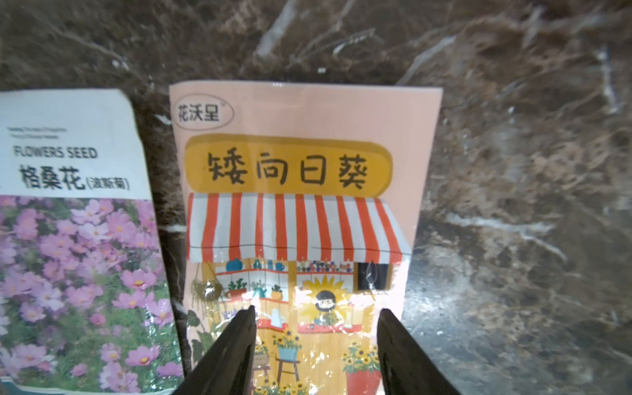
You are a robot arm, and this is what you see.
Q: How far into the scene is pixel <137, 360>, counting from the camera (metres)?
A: 0.117
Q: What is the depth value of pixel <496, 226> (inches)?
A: 4.0
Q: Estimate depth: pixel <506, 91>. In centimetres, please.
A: 9.0
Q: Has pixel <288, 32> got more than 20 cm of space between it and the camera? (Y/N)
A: N.
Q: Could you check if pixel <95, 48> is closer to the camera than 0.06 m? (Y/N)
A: N.
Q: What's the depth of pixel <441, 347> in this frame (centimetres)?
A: 11.6
